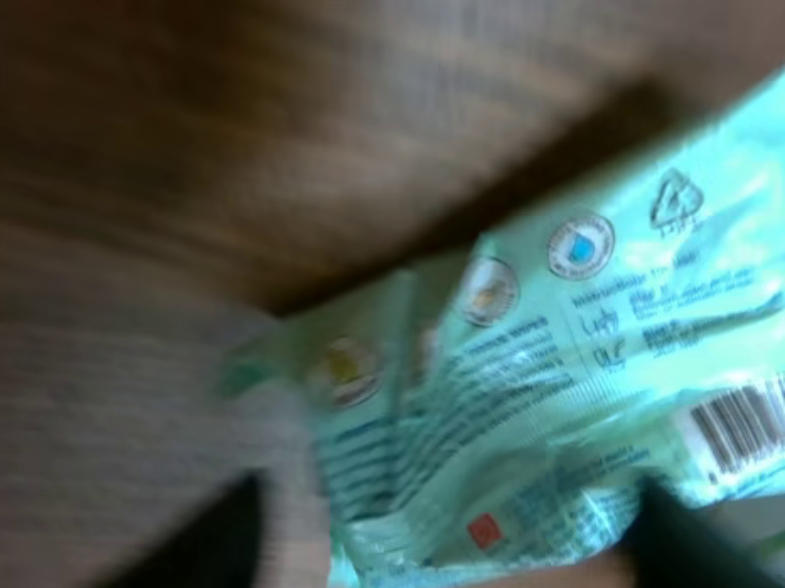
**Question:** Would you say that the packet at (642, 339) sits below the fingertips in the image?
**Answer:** No.

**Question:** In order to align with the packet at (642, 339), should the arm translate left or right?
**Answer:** Right.

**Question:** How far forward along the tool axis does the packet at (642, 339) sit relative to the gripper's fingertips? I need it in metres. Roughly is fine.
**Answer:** 0.03 metres.

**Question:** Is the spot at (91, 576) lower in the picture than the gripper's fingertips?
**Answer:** Yes.

